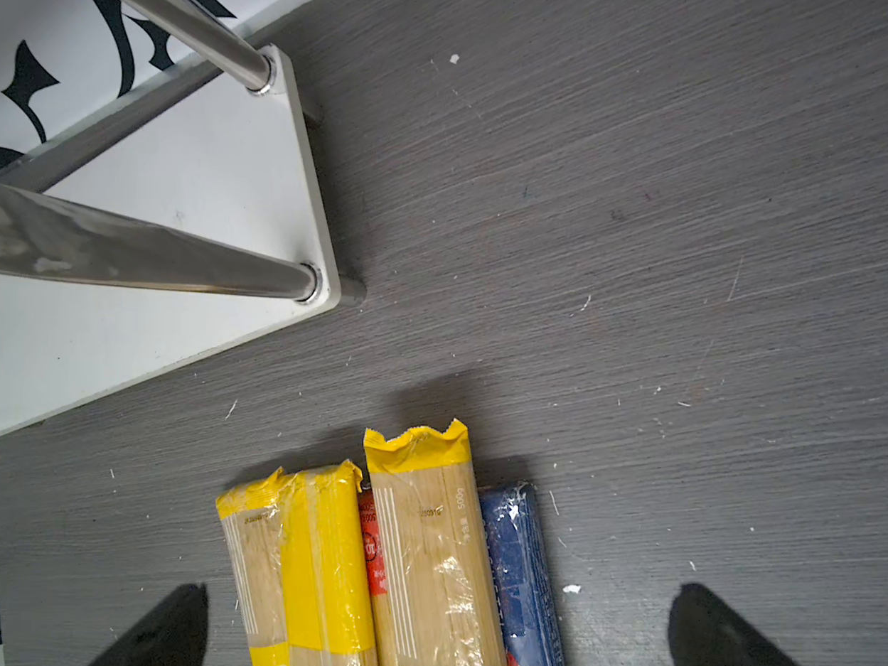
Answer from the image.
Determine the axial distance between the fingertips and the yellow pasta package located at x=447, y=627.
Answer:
14.0 centimeters
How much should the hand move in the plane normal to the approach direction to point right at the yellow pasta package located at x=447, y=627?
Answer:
0.5 centimeters left; 21.7 centimeters down
